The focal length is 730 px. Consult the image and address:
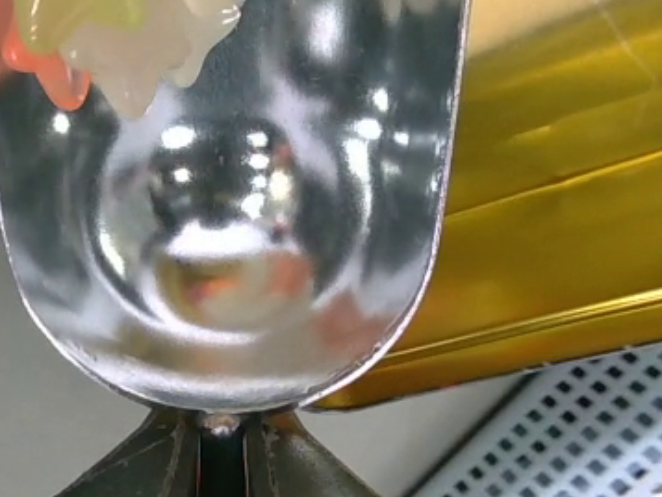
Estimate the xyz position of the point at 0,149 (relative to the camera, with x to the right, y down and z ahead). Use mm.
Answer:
(-44, -13, 93)

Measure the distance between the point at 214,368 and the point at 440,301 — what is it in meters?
0.12

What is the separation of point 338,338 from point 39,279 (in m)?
0.04

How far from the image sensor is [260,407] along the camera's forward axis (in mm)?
107

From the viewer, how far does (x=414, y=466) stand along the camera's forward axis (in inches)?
15.09

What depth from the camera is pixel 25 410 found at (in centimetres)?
18.8

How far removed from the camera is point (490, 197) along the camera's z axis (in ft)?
0.75

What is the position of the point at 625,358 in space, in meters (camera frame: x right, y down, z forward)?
(0.145, 0.055, 0.375)

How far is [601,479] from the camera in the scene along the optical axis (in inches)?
13.55

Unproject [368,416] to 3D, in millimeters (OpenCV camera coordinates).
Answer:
(16, 73, 316)

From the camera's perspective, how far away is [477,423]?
0.40 meters

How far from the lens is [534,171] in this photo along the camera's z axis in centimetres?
22.8

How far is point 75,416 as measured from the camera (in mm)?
202

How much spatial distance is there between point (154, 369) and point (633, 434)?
305 mm

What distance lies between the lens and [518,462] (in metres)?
0.37
